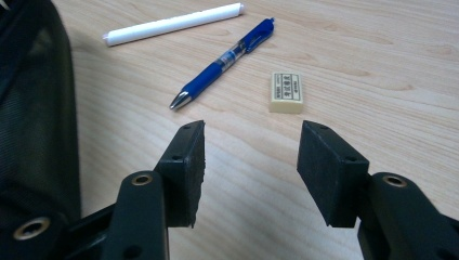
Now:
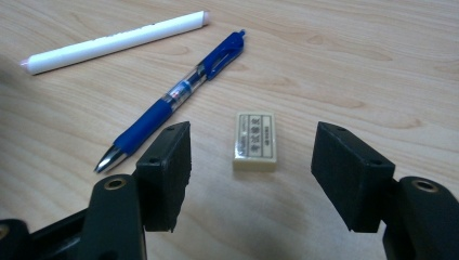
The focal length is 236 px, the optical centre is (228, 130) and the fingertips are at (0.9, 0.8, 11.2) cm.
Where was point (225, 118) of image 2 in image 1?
[261, 79]
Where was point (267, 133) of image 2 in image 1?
[296, 85]
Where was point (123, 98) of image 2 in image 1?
[181, 63]
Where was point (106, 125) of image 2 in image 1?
[171, 81]
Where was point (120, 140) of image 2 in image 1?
[187, 87]
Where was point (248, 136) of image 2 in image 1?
[281, 87]
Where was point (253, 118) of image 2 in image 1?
[285, 76]
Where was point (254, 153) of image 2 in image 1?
[287, 97]
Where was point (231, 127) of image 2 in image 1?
[266, 85]
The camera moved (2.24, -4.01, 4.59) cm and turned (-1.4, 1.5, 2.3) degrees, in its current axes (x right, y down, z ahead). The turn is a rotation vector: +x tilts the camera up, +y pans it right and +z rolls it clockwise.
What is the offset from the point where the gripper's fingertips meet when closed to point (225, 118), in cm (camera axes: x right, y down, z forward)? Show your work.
Match in image 1: (261, 79)
Lens distortion: small
With the camera's turn undone = (261, 79) rotated by (1.4, -1.5, -2.3) degrees = (253, 72)
Parallax in y = 72 − 118 = -46 px
Pixels from centre = 72 − 130 = -58 px
Depth = (focal length × move down − pixels from centre × move ahead) / parallax = (236 × (-4.01) − (-58) × 4.59) / (-46) = (-946.36 − (-266.22)) / (-46) = -680.14 / (-46) = 14.8 cm
Right of the camera = (x − centre x) × depth / focal length = (225 − 228) × 14.8 / 236 = -0.2 cm
Down from the camera = (y − centre y) × depth / focal length = (118 − 130) × 14.8 / 236 = -0.8 cm
From the fingertips = (right, down, depth) − fingertips = (-0.2, -0.8, 14.8) − (0.9, 0.8, 11.2) = (-1.1, -1.6, 3.6) cm
Between the fingers? no
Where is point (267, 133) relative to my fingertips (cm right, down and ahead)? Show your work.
Match in image 1: (296, 85)
Lens distortion: small
With the camera's turn undone = (296, 85) rotated by (1.4, -1.5, -2.3) degrees = (288, 77)
Parallax in y = 77 − 133 = -56 px
Pixels from centre = 77 − 130 = -53 px
Depth = (focal length × move down − pixels from centre × move ahead) / parallax = (236 × (-4.01) − (-53) × 4.59) / (-56) = (-946.36 − (-243.27)) / (-56) = -703.09 / (-56) = 12.6 cm
Right of the camera = (x − centre x) × depth / focal length = (267 − 228) × 12.6 / 236 = 2.1 cm
Down from the camera = (y − centre y) × depth / focal length = (133 − 130) × 12.6 / 236 = 0.2 cm
From the fingertips = (right, down, depth) − fingertips = (2.1, 0.2, 12.6) − (0.9, 0.8, 11.2) = (1.2, -0.6, 1.4) cm
Between the fingers? maybe
